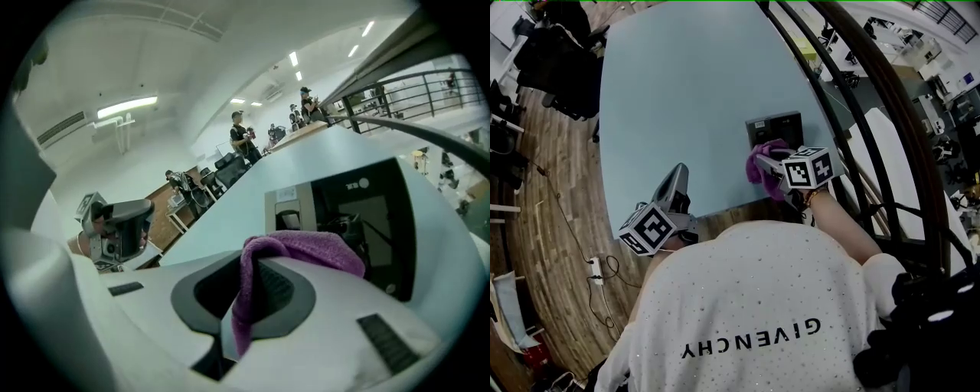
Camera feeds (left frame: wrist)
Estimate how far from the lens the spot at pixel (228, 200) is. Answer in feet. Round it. 2
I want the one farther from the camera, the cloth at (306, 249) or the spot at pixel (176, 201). spot at pixel (176, 201)
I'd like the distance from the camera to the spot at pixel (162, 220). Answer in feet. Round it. 9
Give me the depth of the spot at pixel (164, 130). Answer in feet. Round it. 10
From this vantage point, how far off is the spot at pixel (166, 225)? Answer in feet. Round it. 9
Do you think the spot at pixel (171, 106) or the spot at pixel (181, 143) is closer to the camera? spot at pixel (171, 106)
